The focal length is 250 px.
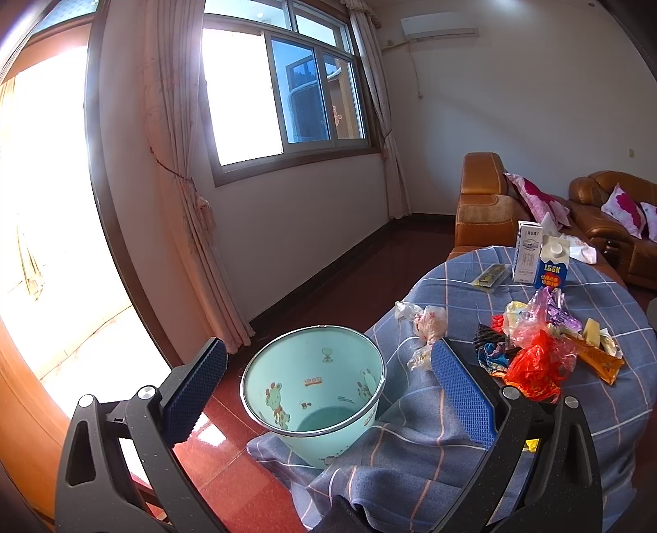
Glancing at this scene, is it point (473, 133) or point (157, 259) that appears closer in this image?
point (157, 259)

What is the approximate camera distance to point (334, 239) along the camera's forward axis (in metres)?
1.926

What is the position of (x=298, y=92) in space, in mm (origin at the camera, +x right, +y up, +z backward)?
(-221, 1286, -1504)

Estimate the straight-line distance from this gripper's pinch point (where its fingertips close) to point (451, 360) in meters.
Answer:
0.065

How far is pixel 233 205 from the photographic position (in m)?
1.179

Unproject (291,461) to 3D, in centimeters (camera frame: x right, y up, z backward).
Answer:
(-7.5, -38.8, -39.9)

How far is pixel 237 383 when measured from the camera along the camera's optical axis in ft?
3.542

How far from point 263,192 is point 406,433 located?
1.322 meters

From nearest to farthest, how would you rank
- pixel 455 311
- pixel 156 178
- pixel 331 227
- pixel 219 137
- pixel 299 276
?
pixel 455 311 < pixel 156 178 < pixel 219 137 < pixel 299 276 < pixel 331 227

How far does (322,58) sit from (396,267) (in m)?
1.891

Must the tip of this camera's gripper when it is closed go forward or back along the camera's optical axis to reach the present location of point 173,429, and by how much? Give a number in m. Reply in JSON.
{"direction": "back", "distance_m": 0.070}

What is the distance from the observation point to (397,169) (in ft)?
7.934

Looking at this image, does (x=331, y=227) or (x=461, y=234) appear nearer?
(x=461, y=234)

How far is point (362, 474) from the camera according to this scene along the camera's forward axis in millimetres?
212

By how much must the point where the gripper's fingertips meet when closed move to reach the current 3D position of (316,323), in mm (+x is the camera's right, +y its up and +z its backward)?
(-70, -287, -1338)

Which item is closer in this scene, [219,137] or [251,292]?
[219,137]

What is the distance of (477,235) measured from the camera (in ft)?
3.695

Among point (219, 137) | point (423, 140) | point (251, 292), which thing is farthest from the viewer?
point (423, 140)

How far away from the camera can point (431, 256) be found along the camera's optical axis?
6.619 feet

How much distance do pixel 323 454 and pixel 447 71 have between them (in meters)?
3.037

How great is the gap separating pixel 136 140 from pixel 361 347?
107.6 cm

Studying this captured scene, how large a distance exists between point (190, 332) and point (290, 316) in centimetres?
67.5

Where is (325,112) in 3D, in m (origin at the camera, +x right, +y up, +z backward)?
(-0.026, 1.247, -1.737)

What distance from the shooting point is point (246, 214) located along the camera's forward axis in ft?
4.139

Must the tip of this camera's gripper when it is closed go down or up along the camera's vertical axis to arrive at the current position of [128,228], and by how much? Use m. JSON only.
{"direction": "up", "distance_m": 0.192}

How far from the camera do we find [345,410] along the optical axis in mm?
503

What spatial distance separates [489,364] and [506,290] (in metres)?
0.232
